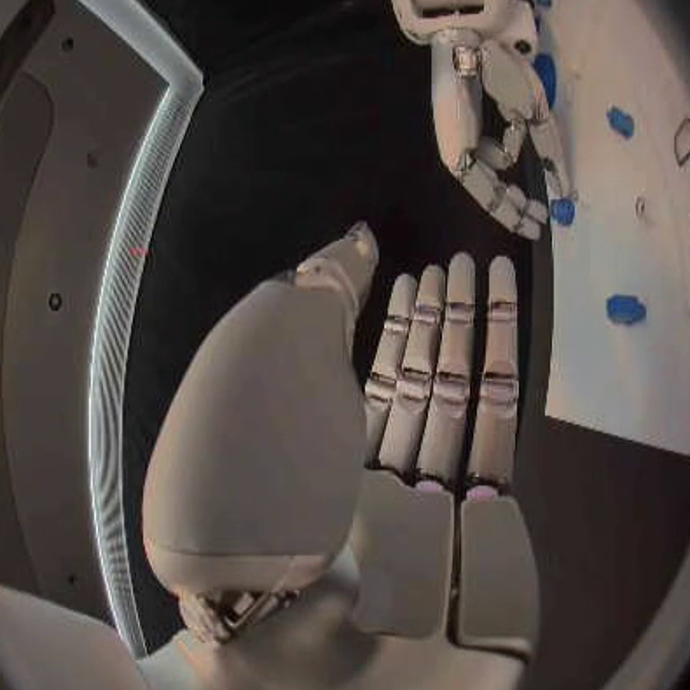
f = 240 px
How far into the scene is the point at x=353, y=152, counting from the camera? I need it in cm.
63.6

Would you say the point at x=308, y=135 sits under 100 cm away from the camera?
yes

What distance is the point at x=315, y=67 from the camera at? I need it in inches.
30.4

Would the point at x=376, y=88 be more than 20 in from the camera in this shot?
yes

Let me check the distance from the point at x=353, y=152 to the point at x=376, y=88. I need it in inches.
11.0

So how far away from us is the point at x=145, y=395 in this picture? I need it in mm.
774

